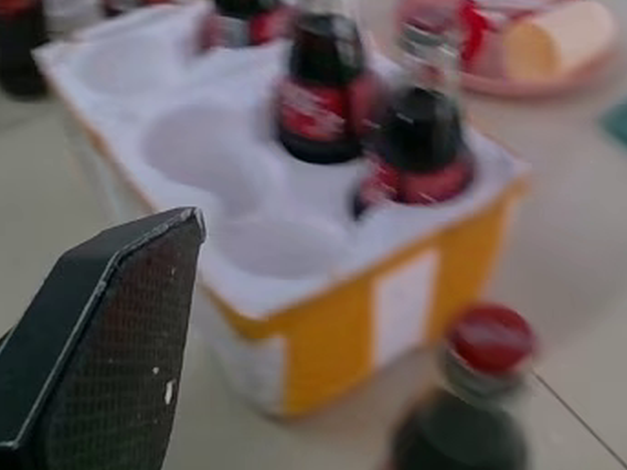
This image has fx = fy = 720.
camera-to-surface at (x=234, y=330) distance: 309mm
the surface at (x=359, y=125) depth (from camera): 393mm
the surface at (x=426, y=41) depth from viewpoint: 305mm
